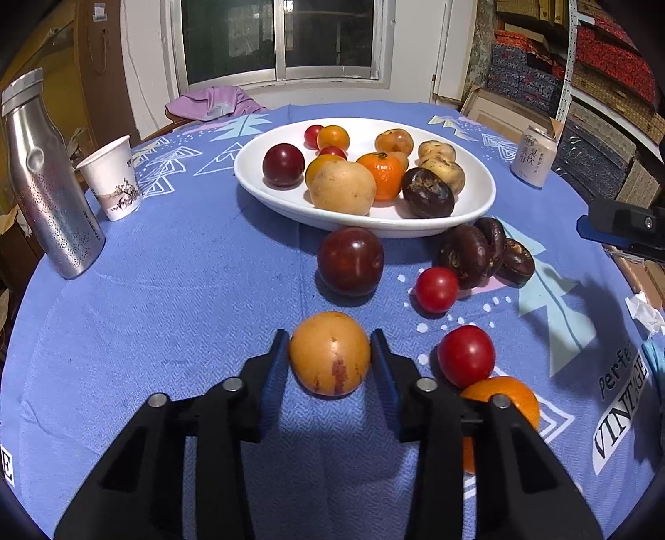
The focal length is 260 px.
Question: Between the drink can at pixel column 532, row 156 and the yellow-orange fruit at pixel column 329, row 353, how far is it, in mm?
Answer: 403

Question: the depth at the yellow-orange fruit at pixel column 329, row 353, in mm?
Answer: 102

Question: I'd like the distance from the camera to the dark plum at pixel column 350, row 261. In mm, please.
Answer: 134

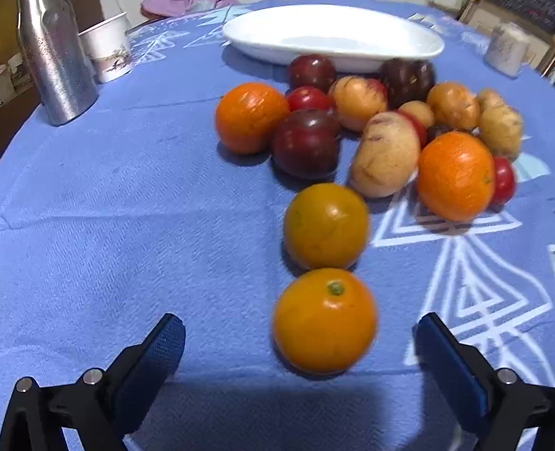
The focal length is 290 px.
Question: Between the jar at pixel column 508, row 49 and the spot at pixel column 303, row 157, how far is it, in mm?
Answer: 423

Question: the depth at the jar at pixel column 508, row 49, in mm?
Answer: 257

Question: I'd like the distance from the camera to the empty white dish at pixel column 416, row 37. In mm, please.
Answer: 278

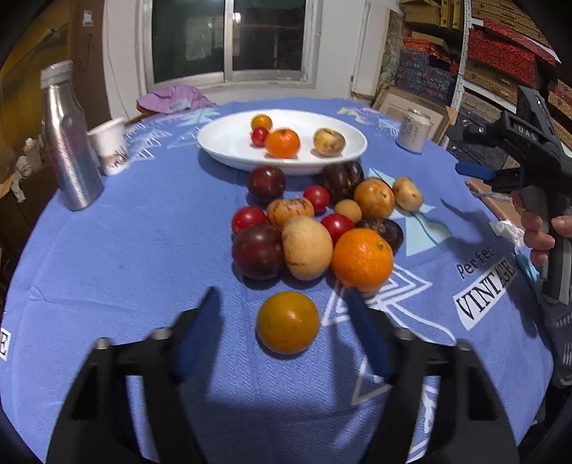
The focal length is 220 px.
Question: Between the lone yellow-orange fruit at pixel column 288, row 322 and the white oval plate at pixel column 222, row 143, how far is it, in mm?
Answer: 298

Question: the depth at the white oval plate at pixel column 222, row 143, in mm?
Answer: 316

Question: I'd like the distance from the camera to the big orange at pixel column 362, row 258. In mm, please.
Answer: 136

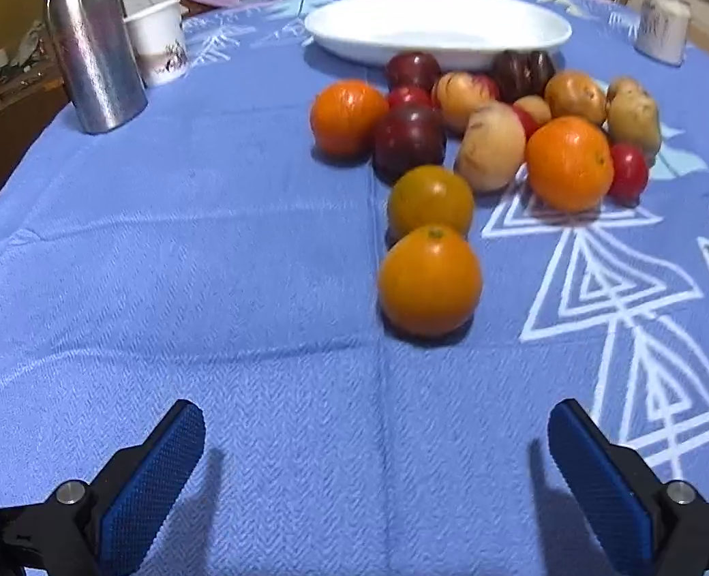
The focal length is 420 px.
Question: Between the steel bottle at pixel column 88, row 29 and the blue-clothed counter at pixel column 178, row 281, how far is it, in mm?
Answer: 264

Question: the depth at the white plate at pixel column 436, row 26, in mm?
Answer: 382

Question: I'd like the distance from the camera to the blue-clothed counter at pixel column 178, row 281. In mm, please.
Answer: 185

